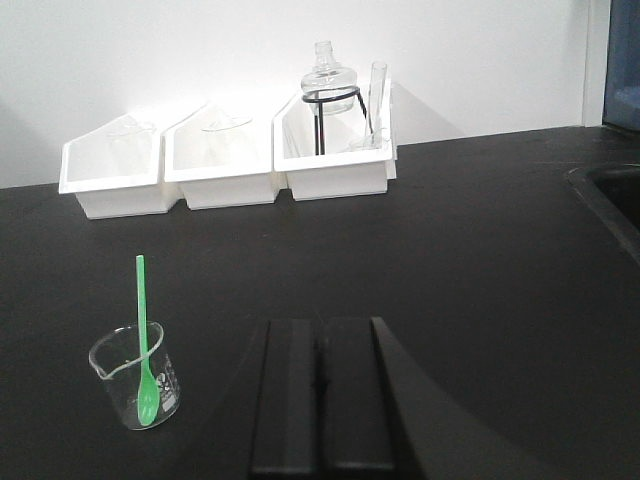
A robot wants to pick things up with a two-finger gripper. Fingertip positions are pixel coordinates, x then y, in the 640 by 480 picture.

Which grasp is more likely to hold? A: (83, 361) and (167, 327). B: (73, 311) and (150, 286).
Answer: A

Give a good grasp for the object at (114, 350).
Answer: [[80, 369], [178, 334]]

